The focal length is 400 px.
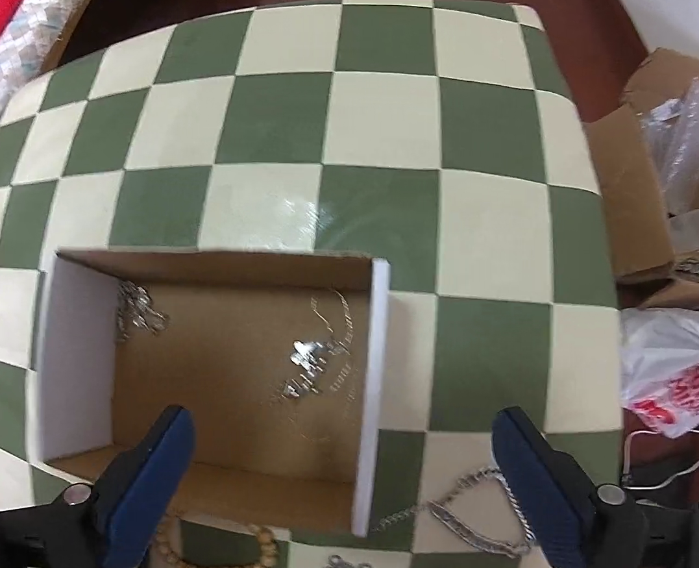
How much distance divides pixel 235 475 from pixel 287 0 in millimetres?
1033

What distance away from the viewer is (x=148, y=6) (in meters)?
0.862

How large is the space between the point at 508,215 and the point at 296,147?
0.144m

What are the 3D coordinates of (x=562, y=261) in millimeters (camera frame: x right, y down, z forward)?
(136, -15, 231)

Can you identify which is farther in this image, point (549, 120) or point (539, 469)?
point (549, 120)

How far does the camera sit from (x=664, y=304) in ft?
1.708

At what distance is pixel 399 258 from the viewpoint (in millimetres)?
236

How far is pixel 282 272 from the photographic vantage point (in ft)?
0.655

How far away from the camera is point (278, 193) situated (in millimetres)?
248

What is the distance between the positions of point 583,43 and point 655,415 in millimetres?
894

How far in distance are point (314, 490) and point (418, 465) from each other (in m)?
0.062

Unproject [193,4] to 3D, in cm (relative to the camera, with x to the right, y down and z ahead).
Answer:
(-42.3, -77.5, 84.5)

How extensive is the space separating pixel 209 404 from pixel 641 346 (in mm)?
642

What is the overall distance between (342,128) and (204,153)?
97mm

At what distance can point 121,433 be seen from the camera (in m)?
0.224

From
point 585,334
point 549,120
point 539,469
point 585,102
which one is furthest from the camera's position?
point 585,102

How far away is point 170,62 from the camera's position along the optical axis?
27.6 centimetres

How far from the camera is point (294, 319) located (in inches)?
9.12

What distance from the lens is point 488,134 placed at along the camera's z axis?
24.8 centimetres

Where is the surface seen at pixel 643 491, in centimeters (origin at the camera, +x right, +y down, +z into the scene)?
(58.1, 39.6, 54.7)

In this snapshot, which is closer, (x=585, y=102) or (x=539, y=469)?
(x=539, y=469)

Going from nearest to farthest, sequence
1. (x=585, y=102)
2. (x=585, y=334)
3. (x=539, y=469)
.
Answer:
1. (x=539, y=469)
2. (x=585, y=334)
3. (x=585, y=102)

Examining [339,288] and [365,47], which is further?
[365,47]
